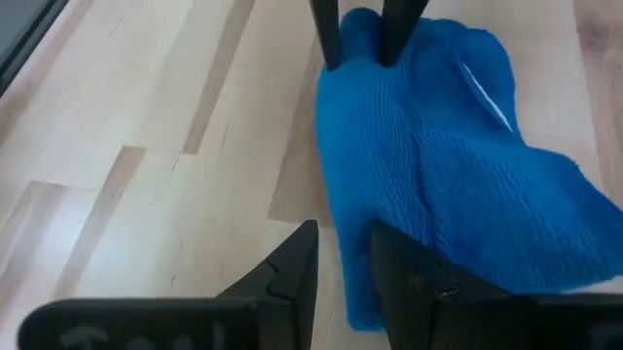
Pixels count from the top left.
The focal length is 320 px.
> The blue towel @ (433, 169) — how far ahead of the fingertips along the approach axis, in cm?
2.0 centimeters
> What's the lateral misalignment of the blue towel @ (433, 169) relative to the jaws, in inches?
1.5 inches to the right
